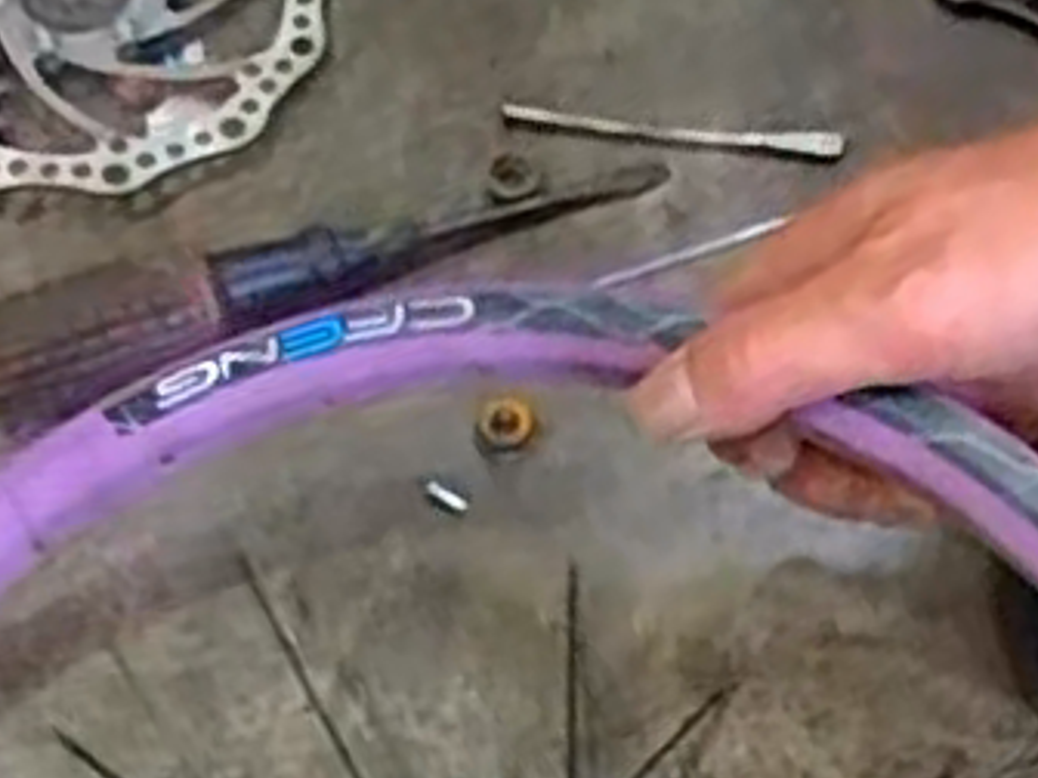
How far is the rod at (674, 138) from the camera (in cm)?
57.0
